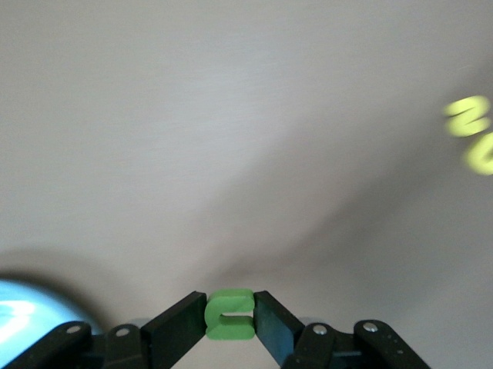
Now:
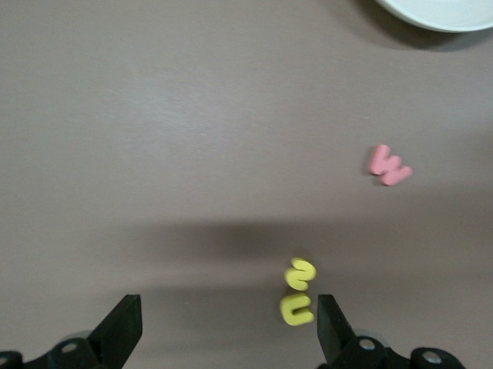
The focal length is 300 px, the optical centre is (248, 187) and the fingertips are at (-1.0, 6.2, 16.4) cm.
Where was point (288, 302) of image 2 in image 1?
[472, 153]
